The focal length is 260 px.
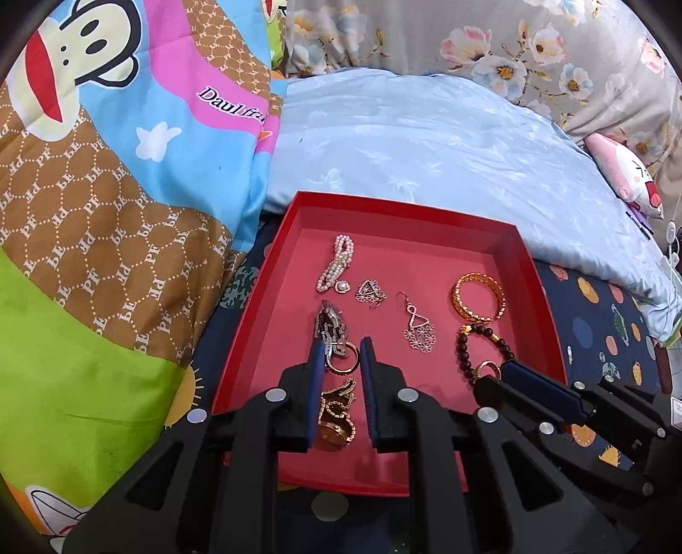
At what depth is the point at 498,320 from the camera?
0.716 ft

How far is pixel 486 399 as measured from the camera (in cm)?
10.5

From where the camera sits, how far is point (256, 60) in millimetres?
352

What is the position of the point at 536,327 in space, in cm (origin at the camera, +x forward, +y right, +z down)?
(18.1, 17.3, 4.4)

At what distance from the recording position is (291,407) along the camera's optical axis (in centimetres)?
7.6

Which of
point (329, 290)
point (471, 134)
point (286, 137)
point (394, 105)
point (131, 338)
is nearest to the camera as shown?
point (131, 338)

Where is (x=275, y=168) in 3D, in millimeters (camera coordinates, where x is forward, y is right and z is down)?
(287, -78, -130)

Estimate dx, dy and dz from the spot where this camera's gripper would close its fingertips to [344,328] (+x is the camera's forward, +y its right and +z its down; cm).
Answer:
(7.0, 0.3, 0.5)

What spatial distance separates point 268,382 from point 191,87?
38.0 centimetres

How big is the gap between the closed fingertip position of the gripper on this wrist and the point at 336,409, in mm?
63

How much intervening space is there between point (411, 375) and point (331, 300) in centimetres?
9.2

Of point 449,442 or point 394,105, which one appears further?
point 394,105

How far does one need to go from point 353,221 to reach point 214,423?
23.3cm

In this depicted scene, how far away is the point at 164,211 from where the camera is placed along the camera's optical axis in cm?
20.7

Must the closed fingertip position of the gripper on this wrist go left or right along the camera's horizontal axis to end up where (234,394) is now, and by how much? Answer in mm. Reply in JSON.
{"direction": "left", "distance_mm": 69}

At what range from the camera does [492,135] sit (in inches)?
18.35

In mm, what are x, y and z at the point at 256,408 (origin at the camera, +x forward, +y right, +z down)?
(70, -26, 40)

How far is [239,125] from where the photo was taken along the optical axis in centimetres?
27.6

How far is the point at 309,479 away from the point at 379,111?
22.70 inches

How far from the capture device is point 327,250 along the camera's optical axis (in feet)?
0.866

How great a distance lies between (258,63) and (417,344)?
0.530 meters

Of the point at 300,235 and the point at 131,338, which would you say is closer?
the point at 131,338

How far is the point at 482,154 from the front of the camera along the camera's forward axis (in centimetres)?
37.9

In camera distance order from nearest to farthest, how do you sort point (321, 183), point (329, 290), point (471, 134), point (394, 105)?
point (329, 290) < point (321, 183) < point (471, 134) < point (394, 105)

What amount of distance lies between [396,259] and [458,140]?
0.318m

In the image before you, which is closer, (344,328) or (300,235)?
(344,328)

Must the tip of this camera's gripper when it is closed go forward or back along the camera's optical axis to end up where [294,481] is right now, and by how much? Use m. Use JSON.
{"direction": "back", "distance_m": 0.028}
